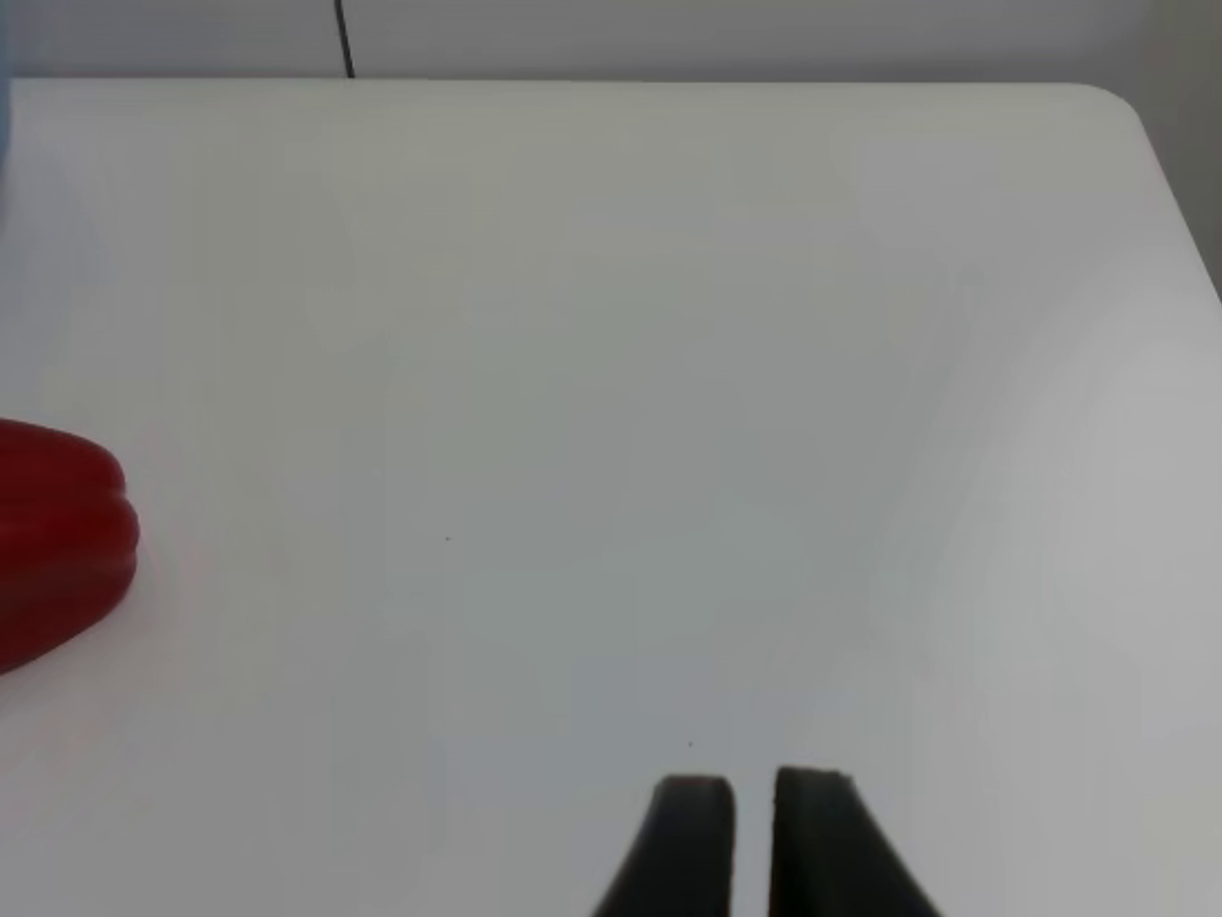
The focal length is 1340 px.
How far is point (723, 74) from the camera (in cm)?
69.5
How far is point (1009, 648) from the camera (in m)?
0.468
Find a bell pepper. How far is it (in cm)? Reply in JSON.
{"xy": [68, 514], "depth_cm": 43.4}
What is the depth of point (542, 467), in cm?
51.3
